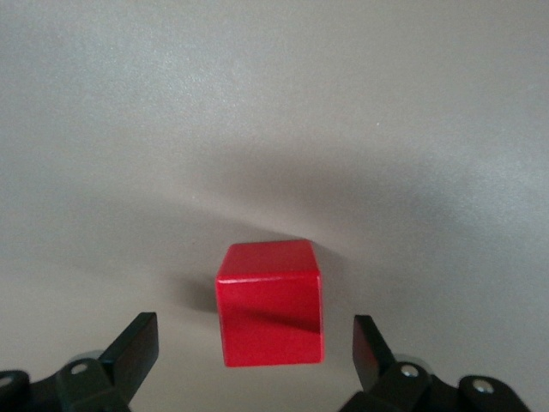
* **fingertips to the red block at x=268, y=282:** 3.4 cm
